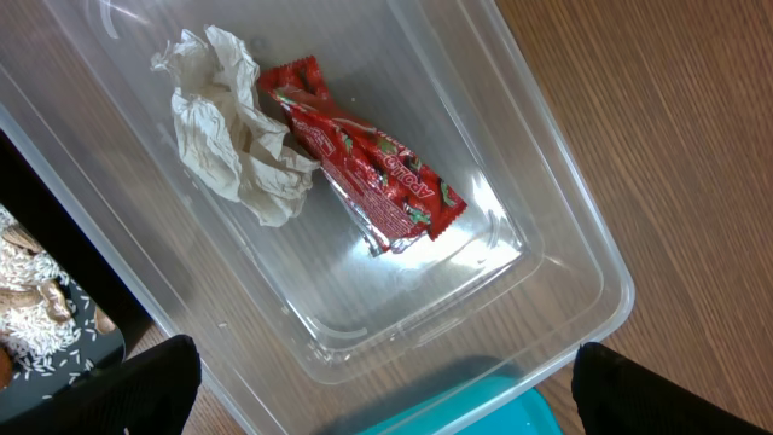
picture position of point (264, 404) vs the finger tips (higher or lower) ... Lower
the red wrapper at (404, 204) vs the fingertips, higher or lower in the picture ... Higher
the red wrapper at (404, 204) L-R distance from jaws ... Right: 0.9cm
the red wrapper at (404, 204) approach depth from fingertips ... 13.4cm
